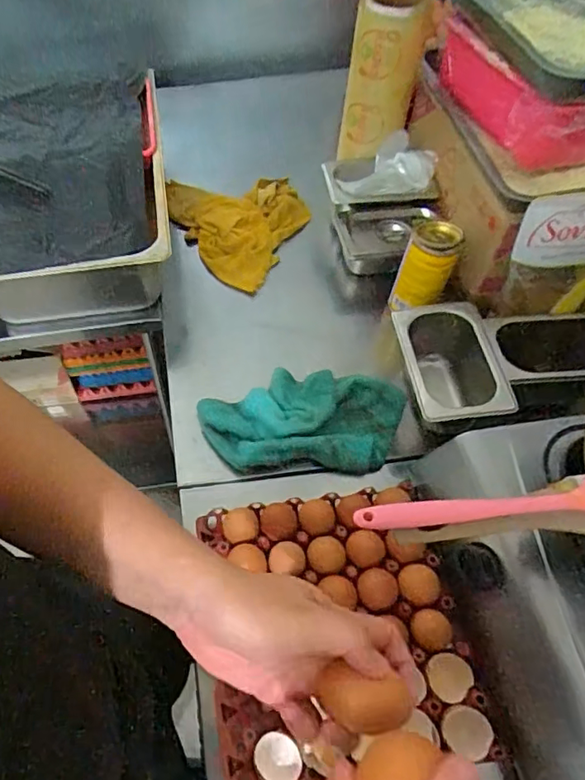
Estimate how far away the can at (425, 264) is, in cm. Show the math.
Edges: (442, 219), (413, 307)
True size ≈ 13.8 cm
Apparent size = √((442 - 413)² + (307 - 219)²) = 93 px
Focal length ≈ 550 px
Distance = focal length · true size / apparent size = 550 · 13.8 / 93 = 81.6 cm
